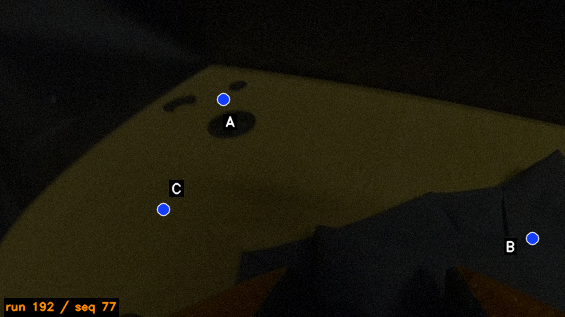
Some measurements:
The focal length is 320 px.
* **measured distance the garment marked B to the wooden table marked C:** 11.6 inches
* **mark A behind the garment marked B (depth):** 8.4 inches
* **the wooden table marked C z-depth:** 10.1 inches
